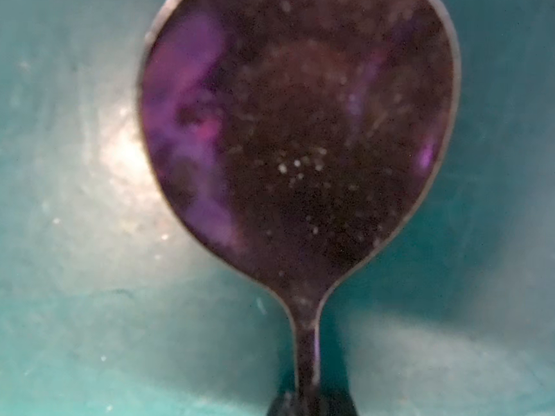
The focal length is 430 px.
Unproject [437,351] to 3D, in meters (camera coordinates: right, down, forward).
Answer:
(0.032, 0.026, 0.085)

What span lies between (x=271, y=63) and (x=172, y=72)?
0.048 ft

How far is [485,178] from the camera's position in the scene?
2.66 inches

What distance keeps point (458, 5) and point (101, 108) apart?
0.054 metres

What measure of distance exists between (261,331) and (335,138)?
0.041 meters

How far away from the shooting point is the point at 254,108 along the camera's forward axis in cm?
6.4

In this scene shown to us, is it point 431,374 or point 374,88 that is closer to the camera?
point 374,88

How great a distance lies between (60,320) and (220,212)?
4.4cm

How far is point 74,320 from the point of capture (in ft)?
0.292

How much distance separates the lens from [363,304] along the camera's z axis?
8.1cm

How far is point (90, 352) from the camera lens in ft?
0.304

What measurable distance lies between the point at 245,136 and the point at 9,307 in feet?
0.199

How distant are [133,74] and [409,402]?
0.262 ft

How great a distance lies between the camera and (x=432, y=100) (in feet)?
0.200

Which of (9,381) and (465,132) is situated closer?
(465,132)

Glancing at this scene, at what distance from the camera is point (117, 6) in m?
0.061

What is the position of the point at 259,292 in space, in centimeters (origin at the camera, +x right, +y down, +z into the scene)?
(-0.3, 1.5, 8.2)

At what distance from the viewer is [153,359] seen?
0.302 ft

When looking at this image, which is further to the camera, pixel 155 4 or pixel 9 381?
pixel 9 381

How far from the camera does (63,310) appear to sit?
0.088 m

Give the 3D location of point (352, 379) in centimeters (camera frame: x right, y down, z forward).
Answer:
(1.6, 3.3, 9.0)
